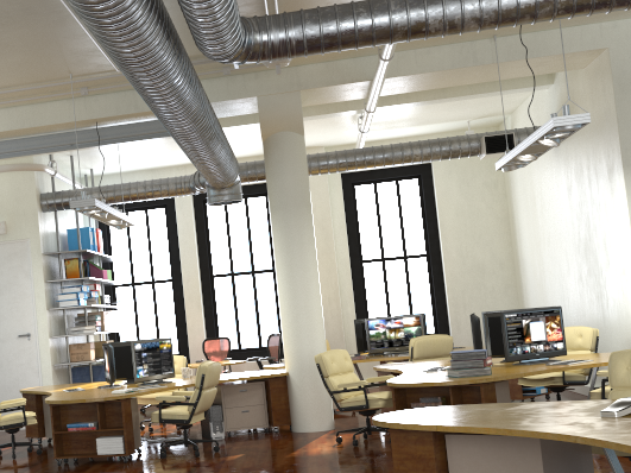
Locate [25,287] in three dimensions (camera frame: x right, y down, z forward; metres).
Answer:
(-4.51, 0.79, 16.26)

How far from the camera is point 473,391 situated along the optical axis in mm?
10292

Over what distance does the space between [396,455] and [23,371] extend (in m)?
10.6

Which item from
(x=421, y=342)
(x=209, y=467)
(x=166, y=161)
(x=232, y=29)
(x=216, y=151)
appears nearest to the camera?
(x=232, y=29)

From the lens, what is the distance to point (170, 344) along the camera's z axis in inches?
524

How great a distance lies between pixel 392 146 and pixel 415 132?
3739 mm

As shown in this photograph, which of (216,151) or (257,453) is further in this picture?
(216,151)

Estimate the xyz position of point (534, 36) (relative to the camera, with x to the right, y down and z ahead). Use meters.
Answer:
(2.41, -2.29, 13.26)

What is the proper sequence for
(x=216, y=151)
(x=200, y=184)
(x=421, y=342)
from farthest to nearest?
(x=200, y=184)
(x=421, y=342)
(x=216, y=151)

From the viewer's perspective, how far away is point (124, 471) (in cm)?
1061

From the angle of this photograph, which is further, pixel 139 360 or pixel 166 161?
pixel 166 161

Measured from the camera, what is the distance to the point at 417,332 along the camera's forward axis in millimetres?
15988

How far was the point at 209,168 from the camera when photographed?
43.0 ft

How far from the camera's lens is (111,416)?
1151 centimetres

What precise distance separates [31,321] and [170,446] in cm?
556

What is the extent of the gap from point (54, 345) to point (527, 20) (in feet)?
34.4

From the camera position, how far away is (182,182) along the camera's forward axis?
54.4 feet

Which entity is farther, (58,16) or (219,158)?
(219,158)

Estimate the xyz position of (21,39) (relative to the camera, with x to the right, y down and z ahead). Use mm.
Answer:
(-2880, -1990, 10288)

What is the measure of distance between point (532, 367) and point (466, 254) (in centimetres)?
917

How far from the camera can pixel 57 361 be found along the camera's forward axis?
16.6 m

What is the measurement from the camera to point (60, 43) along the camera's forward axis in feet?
34.9

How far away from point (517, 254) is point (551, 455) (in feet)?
43.6
